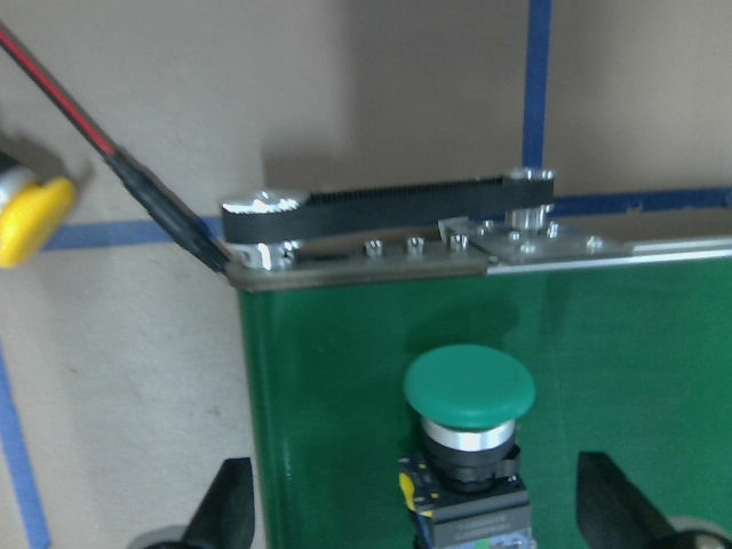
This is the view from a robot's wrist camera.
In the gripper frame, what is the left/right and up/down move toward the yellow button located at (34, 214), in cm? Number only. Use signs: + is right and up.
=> -14.5, 7.6
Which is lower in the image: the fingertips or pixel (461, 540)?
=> pixel (461, 540)
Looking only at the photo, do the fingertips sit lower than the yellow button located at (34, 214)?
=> yes
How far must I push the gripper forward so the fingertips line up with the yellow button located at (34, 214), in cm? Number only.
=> 5.7
